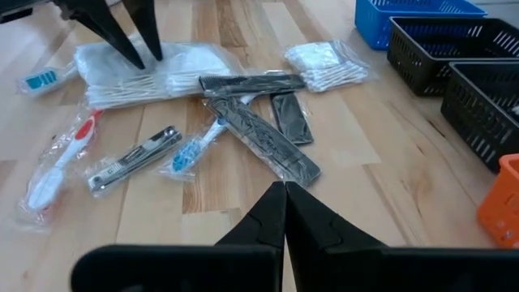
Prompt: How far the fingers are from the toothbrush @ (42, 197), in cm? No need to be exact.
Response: 19 cm

